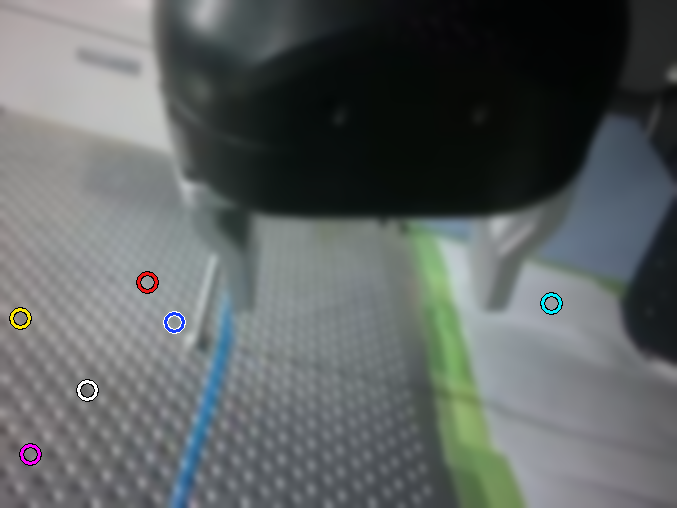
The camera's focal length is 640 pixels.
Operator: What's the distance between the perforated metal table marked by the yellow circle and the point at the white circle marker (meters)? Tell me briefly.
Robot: About 0.086 m apart.
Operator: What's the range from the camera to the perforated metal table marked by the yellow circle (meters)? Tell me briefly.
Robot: Roughly 0.453 m from the viewpoint.
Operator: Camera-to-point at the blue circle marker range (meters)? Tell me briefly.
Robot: Approximately 0.505 m.
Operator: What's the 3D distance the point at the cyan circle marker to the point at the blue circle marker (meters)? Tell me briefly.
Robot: Looks like 0.476 m.
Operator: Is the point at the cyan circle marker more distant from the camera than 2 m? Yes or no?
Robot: no
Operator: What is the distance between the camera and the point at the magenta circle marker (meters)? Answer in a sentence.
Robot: The point at the magenta circle marker sits about 0.353 m away.
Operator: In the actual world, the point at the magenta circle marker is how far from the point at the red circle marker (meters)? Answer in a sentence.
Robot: I get 0.211 m.
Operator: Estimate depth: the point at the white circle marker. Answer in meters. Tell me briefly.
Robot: 0.414 m, roughly.
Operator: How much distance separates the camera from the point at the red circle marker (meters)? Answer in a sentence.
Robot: The camera is 0.544 m from the point at the red circle marker.
